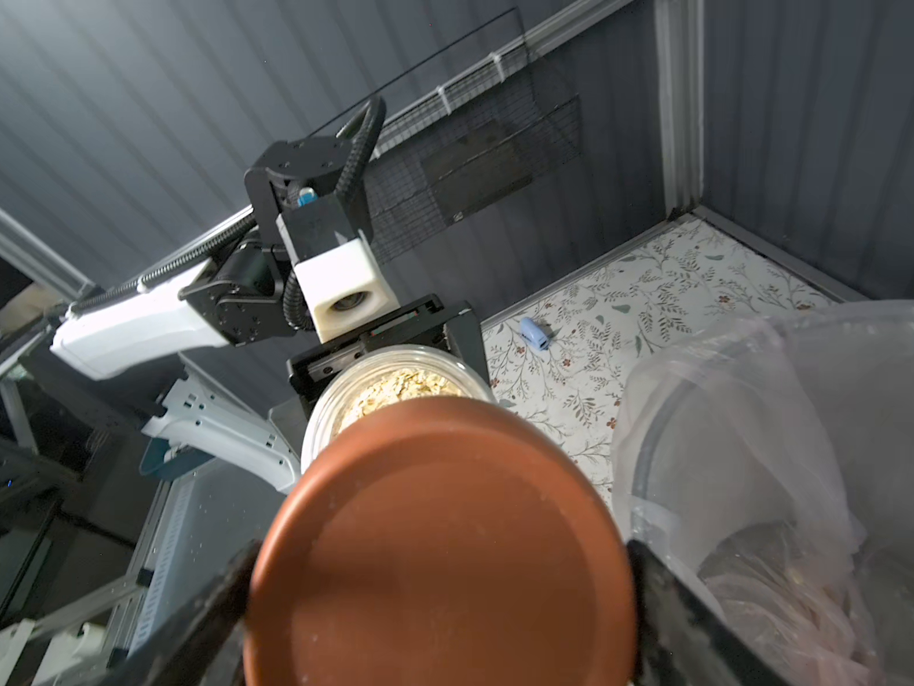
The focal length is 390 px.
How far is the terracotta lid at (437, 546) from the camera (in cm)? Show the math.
Actual span ≈ 7.3 cm
Edge pixels: (263, 546), (622, 546)
Span in the image = 622 − 263 = 359 px
Depth = focal length × actual span / span in the image = 390 × 7.3 / 359 = 7.9 cm
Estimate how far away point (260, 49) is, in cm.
51.6
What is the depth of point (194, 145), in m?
0.561
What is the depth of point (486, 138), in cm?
61.5
